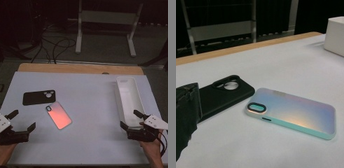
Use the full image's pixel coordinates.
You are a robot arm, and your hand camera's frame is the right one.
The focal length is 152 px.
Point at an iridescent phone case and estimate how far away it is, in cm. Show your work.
Location: (292, 112)
Endpoints: (251, 98), (335, 124)
Span in the image = sqrt((335 - 251)^2 + (124 - 98)^2) = 88 px
Actual span ≈ 14.3 cm
Depth = focal length * actual span / span in the image = 152 * 14.3 / 88 = 24.7 cm
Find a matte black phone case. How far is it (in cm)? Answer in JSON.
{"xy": [226, 92], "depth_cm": 28.7}
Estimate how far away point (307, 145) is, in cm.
21.0
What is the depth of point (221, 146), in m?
0.205
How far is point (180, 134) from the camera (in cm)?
7.2
